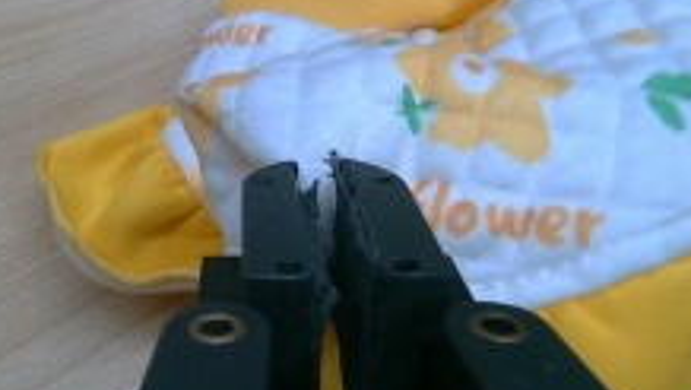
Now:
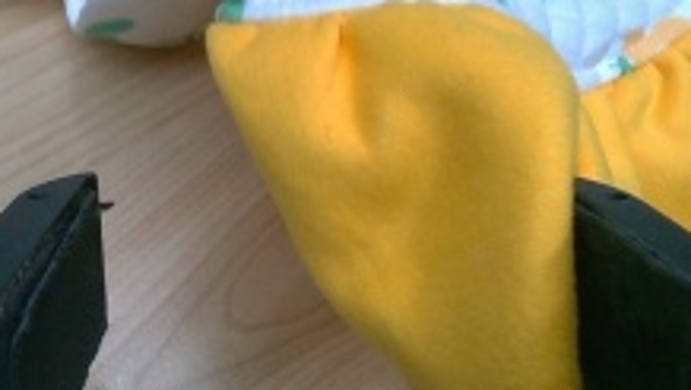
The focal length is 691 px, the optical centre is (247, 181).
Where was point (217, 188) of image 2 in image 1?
out of view
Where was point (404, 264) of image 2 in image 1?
out of view
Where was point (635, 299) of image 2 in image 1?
on the gripper
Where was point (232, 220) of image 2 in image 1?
out of view
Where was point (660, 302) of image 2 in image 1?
on the gripper
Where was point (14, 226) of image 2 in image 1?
on the gripper
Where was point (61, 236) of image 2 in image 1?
on the gripper
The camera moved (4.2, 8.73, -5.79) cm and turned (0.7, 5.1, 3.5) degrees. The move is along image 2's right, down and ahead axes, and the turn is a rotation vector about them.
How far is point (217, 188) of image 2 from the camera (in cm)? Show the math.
Match in image 1: out of view, so can't triangulate
Estimated depth ≈ 18.5 cm
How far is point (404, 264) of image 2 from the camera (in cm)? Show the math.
Match in image 1: out of view, so can't triangulate
Estimated depth ≈ 9.3 cm
